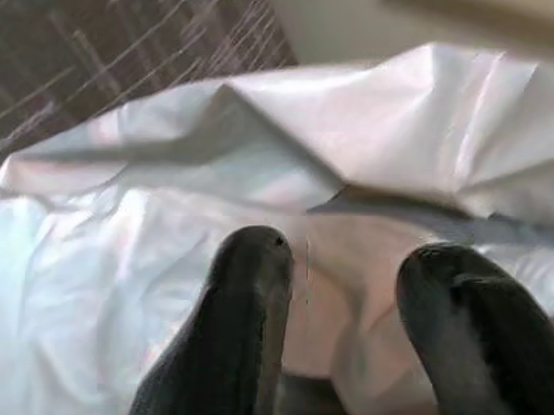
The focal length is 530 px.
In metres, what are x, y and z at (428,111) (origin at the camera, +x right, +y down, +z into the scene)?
(0.059, -0.037, 0.203)

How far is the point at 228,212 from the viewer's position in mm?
224

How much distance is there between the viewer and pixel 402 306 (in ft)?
0.354

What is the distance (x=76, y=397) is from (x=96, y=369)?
0.53 inches

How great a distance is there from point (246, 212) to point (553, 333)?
0.540 ft

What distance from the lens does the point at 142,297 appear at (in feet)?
0.775

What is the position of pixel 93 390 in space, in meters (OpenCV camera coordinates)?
(-0.079, 0.079, 0.228)

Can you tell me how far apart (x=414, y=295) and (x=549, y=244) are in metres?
0.120

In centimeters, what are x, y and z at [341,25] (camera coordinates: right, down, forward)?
(4.7, -13.3, 39.1)

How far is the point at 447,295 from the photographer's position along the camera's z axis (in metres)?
0.077

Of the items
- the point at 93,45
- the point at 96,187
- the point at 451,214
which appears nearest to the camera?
the point at 451,214

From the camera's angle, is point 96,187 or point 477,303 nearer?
point 477,303

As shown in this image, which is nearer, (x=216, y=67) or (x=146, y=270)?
(x=146, y=270)

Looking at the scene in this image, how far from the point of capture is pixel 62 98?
1.106ft

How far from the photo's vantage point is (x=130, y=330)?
23.5cm

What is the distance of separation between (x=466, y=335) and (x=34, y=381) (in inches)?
8.35

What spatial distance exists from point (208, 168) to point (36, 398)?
4.95 inches

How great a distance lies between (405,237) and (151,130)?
126 mm

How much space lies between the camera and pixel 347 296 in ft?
0.641

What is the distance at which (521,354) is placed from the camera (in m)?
0.062

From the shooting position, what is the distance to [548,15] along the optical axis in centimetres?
26.5

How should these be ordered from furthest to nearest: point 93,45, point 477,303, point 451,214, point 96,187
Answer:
point 93,45 > point 96,187 > point 451,214 > point 477,303

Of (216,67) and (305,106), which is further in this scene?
(216,67)
